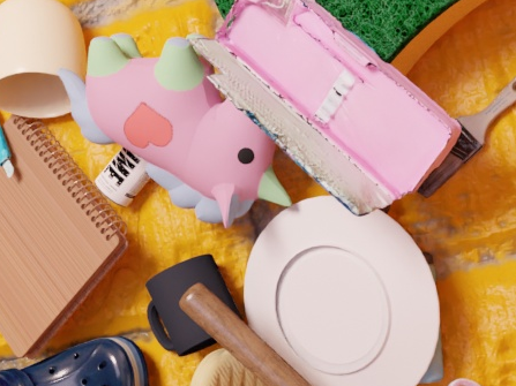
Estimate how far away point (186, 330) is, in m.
0.999
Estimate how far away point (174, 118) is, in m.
0.915
